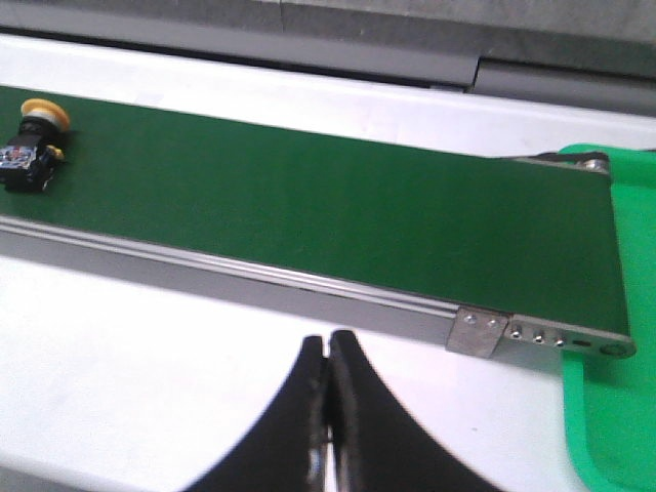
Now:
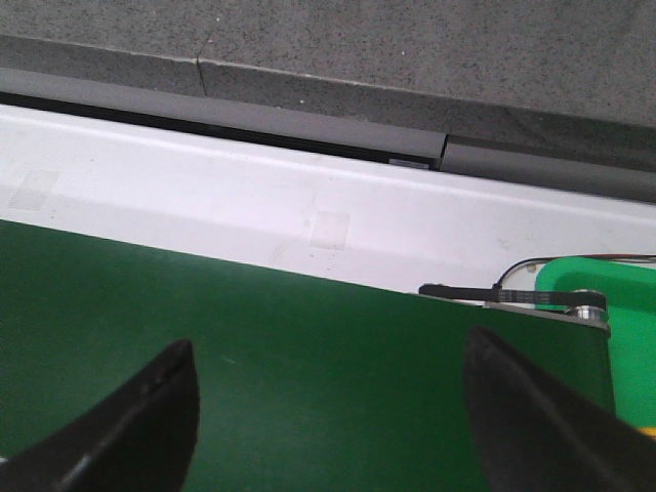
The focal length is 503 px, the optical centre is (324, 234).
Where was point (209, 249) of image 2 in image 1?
hidden
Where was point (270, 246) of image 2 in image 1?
hidden
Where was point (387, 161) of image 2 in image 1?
[429, 87]
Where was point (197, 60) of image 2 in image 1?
[280, 1]
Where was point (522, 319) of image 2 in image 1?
[538, 170]
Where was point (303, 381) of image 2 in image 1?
[374, 207]
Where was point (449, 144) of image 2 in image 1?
[480, 69]
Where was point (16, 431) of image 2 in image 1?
[171, 232]
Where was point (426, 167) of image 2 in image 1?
[461, 91]
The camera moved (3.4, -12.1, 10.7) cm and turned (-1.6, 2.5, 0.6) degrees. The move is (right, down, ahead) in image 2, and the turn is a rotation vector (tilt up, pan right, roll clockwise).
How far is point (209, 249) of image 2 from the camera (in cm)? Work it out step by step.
Same point in image 1: hidden, so can't triangulate
Estimated depth ~ 42.9 cm
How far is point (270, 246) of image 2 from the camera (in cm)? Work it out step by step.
Same point in image 1: hidden, so can't triangulate
Estimated depth ~ 43.2 cm
